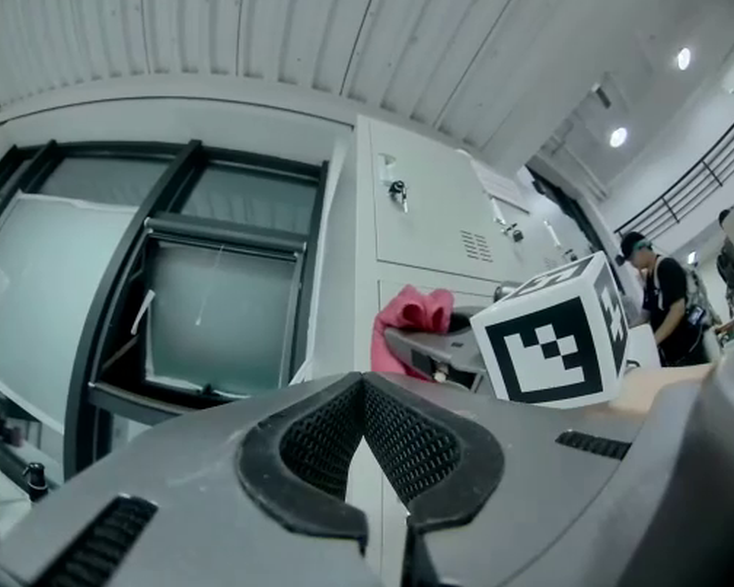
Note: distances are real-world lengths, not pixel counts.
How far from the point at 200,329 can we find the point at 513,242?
51.96 inches

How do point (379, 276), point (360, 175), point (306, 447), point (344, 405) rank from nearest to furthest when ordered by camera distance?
point (306, 447), point (344, 405), point (379, 276), point (360, 175)

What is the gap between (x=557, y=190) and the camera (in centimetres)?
357.1

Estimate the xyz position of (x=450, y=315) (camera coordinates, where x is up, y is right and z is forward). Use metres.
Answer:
(-0.023, 0.084, 0.217)

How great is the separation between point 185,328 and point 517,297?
131.4cm

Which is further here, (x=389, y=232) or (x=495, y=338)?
(x=389, y=232)

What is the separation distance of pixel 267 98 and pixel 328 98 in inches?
15.96

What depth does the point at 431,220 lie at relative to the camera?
372 mm

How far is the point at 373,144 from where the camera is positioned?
0.419 m

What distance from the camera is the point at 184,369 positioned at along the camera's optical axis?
926 millimetres

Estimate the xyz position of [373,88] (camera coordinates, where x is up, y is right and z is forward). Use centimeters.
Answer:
(136.3, 5.9, 110.6)

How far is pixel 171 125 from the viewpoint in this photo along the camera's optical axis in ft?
3.037

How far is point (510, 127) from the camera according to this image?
1221 mm

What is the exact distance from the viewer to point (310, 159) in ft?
4.344

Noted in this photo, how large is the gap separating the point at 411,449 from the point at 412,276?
0.248 m

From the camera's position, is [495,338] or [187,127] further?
[187,127]

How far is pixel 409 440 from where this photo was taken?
0.080 meters

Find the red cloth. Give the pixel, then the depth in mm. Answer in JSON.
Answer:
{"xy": [414, 319], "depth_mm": 201}
